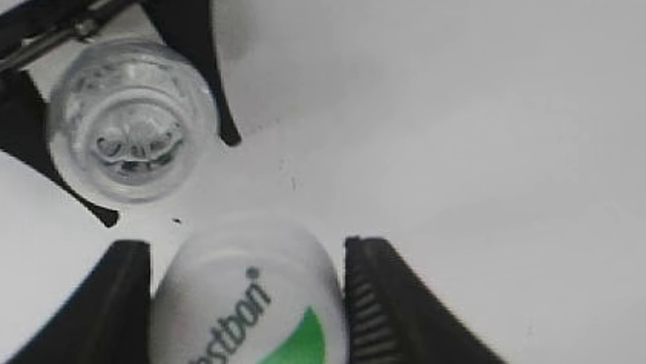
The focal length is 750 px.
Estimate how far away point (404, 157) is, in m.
0.385
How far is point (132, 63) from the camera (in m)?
0.256
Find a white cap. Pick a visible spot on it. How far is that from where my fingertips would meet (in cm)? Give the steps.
Where the fingertips would meet: at (251, 297), depth ≈ 12.1 cm
White cap: at (249, 324), depth ≈ 10.6 cm
Ahead = object depth - fingertip depth = 10.6 - 12.1 = -1.5 cm
Right of the fingertips ≈ 0.0 cm
Down from the fingertips ≈ 0.1 cm
Total distance = √(ahead² + right² + down²) = √((-1.5)² + 0.0² + 0.1²) = 1.5 cm
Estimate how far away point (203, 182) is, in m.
0.371
